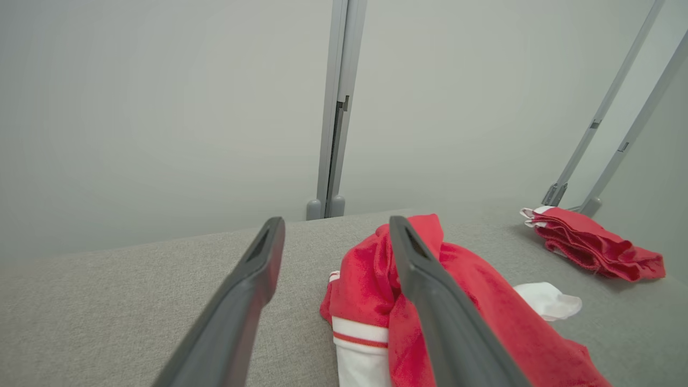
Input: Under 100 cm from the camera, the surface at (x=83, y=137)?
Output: Yes
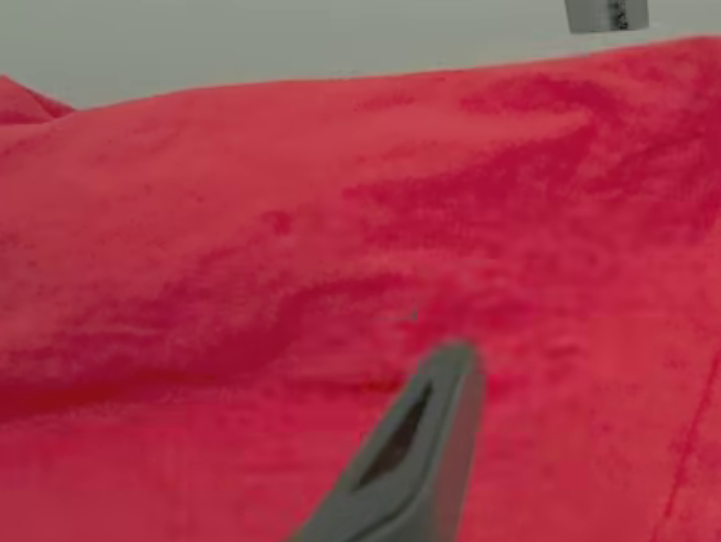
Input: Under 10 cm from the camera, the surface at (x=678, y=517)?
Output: No
